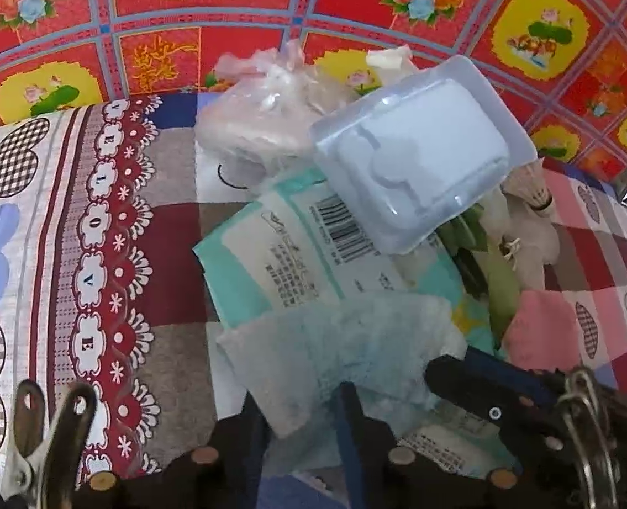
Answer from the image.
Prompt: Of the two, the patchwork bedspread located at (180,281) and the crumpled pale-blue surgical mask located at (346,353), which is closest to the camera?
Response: That would be the crumpled pale-blue surgical mask.

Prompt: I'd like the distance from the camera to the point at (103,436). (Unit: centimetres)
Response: 13.0 cm or so.

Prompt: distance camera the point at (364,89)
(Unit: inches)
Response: Roughly 11.5 in.

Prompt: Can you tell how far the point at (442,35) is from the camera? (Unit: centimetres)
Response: 23.8 cm.

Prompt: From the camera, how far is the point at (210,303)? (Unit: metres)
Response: Approximately 0.179 m.

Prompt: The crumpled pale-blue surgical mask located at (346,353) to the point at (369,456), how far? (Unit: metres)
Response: My estimate is 0.052 m.

